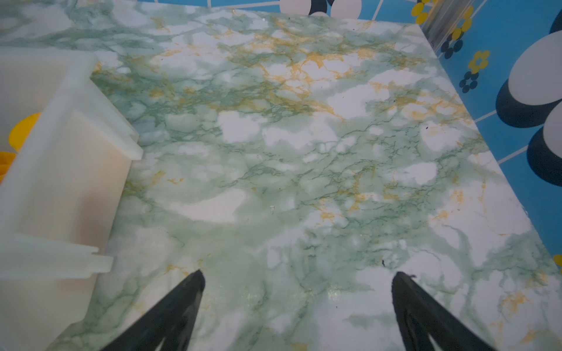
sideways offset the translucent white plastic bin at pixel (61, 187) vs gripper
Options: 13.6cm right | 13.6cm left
13.6cm left
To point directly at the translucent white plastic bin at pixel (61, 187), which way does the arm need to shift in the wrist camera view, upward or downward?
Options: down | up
up
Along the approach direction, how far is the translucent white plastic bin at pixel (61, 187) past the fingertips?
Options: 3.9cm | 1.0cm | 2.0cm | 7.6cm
3.9cm
